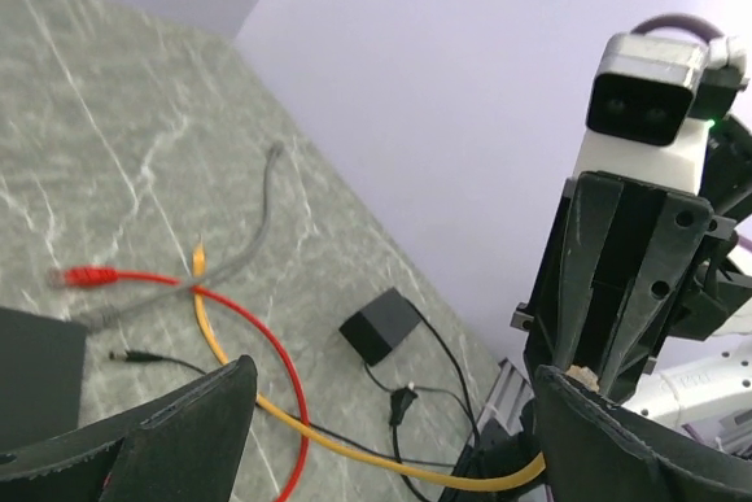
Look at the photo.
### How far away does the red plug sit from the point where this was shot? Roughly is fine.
around 37 cm

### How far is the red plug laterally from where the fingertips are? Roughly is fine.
left by 24 cm

